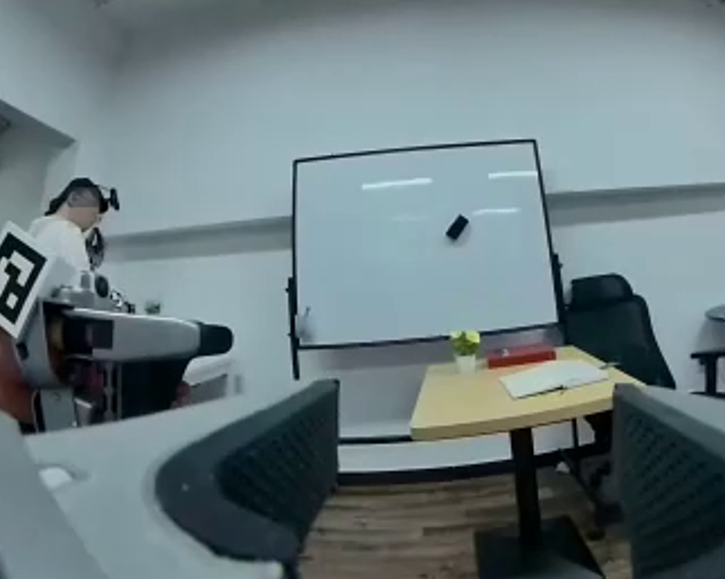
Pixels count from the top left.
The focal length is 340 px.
Point to a whiteboard. Answer "n/a" if you can't see it.
Answer:
(422,242)
Compute the depth of the spot at pixel (512,100) in camera coordinates.
Answer:
1.56m
what is distance between the spot at pixel (627,253) and the spot at pixel (505,316)
Answer:
0.89m
